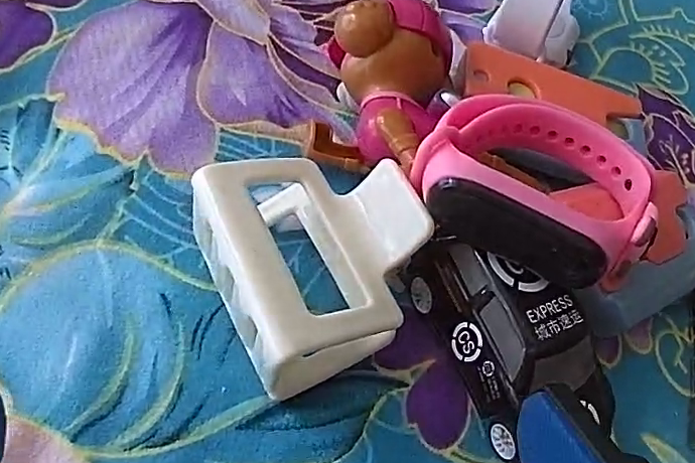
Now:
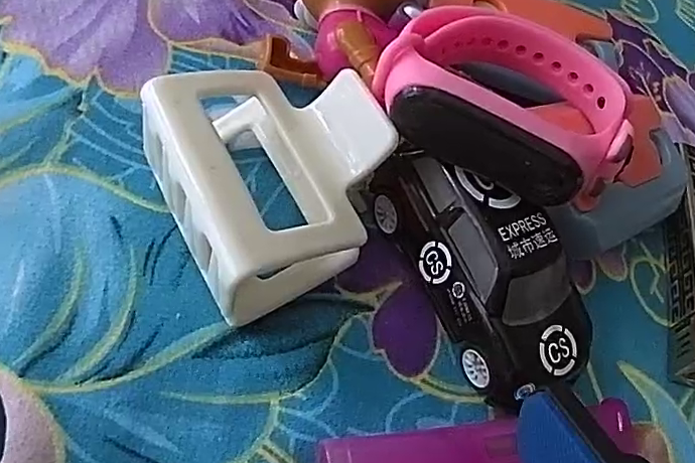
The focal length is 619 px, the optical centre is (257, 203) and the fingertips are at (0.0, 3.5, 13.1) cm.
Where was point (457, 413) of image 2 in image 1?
out of view
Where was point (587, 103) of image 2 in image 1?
[615, 184]
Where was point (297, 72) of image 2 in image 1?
[339, 157]
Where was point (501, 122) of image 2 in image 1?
[529, 211]
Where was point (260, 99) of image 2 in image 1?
[303, 185]
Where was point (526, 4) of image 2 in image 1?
[558, 86]
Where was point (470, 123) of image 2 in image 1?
[501, 212]
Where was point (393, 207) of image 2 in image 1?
[428, 289]
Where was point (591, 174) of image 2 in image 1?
[616, 258]
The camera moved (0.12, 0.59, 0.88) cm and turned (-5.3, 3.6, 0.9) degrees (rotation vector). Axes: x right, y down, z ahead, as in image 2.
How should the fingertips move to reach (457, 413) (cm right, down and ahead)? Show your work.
Match in image 1: out of view, so can't triangulate
Depth by eye ~ 13.3 cm
Right of the camera ~ 4.6 cm
Down from the camera ~ 4.9 cm
Offset = (right, down, depth) - fingertips = (4.6, 4.9, 13.3) - (0.0, 3.5, 13.1) = (4.6, 1.4, 0.2) cm
Between the fingers? maybe
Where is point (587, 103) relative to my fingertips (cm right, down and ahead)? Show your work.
Match in image 1: (615, 184)
Lens distortion: too large to triangulate
Depth by eye ~ 14.6 cm
Right of the camera ~ 8.7 cm
Down from the camera ~ -2.7 cm
Offset = (right, down, depth) - fingertips = (8.7, -2.7, 14.6) - (0.0, 3.5, 13.1) = (8.7, -6.2, 1.5) cm
Between the fingers? no
